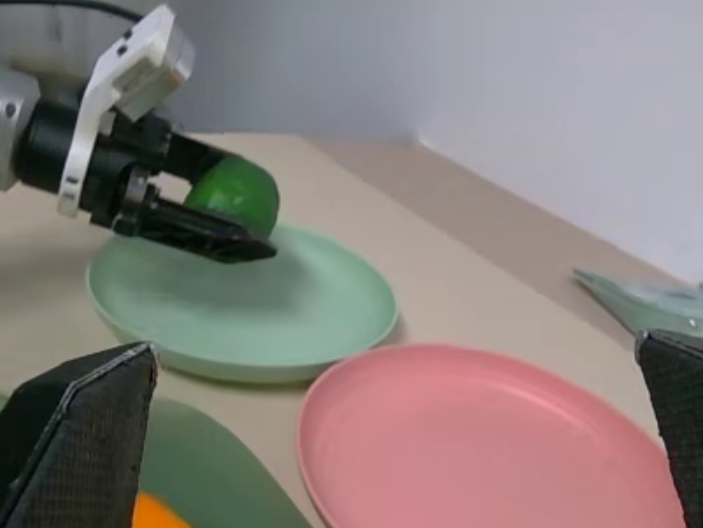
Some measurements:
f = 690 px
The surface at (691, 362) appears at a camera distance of 8.8 centimeters.
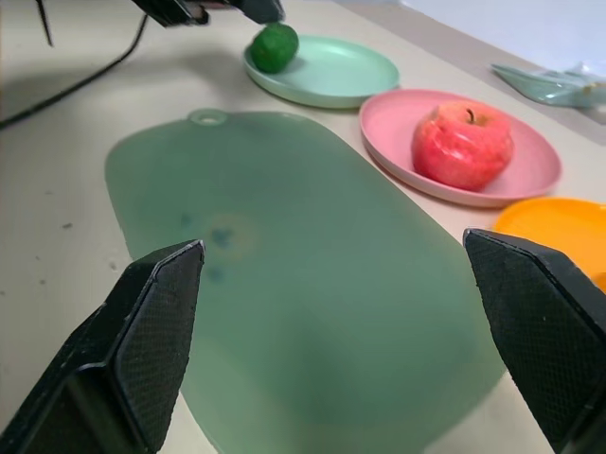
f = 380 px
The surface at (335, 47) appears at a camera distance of 55.4 centimeters.
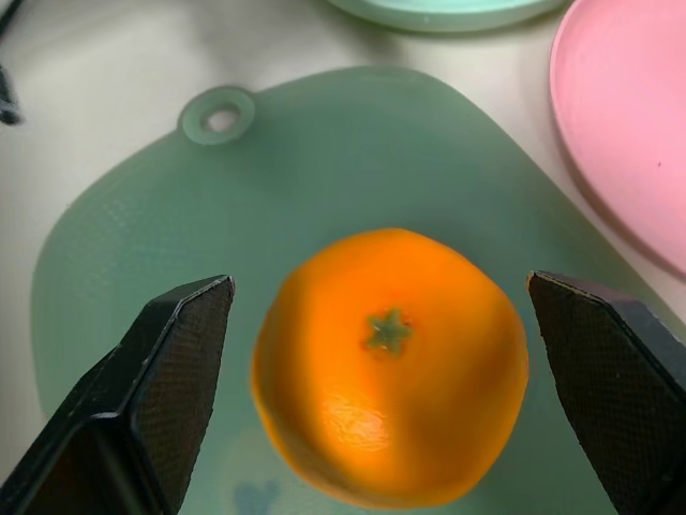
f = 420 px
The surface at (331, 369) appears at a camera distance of 9.1 centimeters.
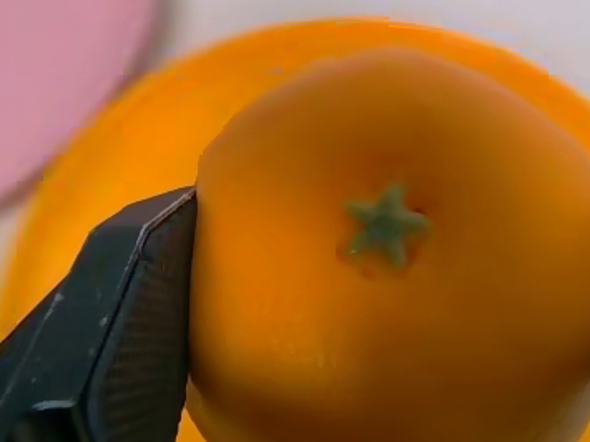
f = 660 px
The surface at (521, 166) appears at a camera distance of 8.3 centimeters.
